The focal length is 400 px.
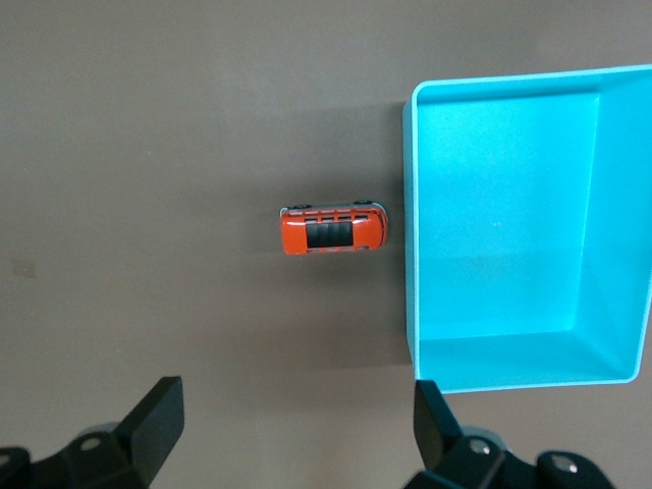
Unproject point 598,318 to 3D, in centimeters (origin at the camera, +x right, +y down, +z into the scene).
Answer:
(31.6, 8.5, 45.7)

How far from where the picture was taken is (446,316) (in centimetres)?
50.3

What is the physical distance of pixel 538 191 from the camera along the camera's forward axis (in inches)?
18.21

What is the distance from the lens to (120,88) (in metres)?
0.43

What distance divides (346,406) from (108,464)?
468 millimetres

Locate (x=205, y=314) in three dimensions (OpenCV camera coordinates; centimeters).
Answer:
(-15.5, 8.6, 49.5)

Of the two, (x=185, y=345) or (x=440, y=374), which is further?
(x=185, y=345)

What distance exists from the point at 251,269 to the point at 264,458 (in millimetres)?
280

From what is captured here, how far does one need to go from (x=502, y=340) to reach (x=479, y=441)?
43.8 cm

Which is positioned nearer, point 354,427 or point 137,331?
point 137,331

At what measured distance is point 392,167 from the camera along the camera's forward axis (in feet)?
1.48

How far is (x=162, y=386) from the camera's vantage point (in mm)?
138

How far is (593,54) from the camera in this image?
42.3 cm

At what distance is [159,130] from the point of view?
0.44 metres

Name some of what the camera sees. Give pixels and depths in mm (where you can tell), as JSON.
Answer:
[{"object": "box", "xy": [410, 234]}, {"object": "bus", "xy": [335, 229], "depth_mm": 411}]

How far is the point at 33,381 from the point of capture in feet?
1.70

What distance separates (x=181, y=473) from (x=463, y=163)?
1.851ft

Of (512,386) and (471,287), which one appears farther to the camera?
(471,287)
